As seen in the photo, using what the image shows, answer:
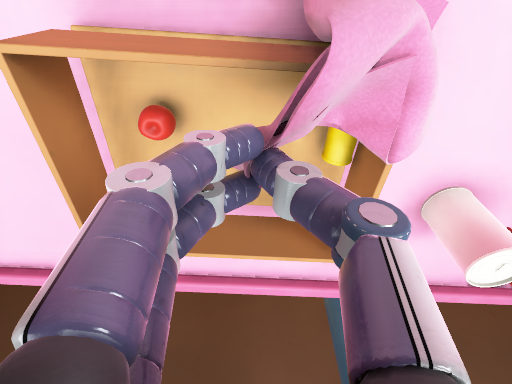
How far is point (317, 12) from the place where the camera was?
0.469 ft

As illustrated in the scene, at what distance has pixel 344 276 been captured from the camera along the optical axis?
0.238 ft

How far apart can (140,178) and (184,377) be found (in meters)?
1.63

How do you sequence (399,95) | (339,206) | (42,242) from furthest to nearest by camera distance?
(42,242)
(399,95)
(339,206)

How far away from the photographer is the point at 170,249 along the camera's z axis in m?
0.09

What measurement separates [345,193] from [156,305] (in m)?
0.07

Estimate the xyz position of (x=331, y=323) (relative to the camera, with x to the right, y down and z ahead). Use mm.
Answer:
(227, 396, 807)

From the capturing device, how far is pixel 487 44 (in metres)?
0.21

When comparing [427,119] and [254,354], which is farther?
[254,354]

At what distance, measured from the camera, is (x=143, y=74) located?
0.22 m

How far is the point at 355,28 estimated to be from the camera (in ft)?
0.34

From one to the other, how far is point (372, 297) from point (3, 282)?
0.52 meters

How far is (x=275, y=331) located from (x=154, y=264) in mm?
1714

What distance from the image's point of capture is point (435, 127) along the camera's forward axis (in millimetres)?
255

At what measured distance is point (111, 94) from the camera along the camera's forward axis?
0.764ft

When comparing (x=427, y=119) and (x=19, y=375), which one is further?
(x=427, y=119)

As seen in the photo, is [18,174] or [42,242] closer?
[18,174]

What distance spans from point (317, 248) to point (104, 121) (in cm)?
23.3

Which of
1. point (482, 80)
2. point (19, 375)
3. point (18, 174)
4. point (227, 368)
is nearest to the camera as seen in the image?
point (19, 375)

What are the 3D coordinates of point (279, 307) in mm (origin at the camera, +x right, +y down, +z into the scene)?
(148, 727, 1687)

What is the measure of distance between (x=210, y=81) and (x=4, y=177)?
10.27 inches

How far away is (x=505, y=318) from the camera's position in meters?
1.71

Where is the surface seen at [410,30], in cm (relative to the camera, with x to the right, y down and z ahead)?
(7.2, -7.6, 12.6)
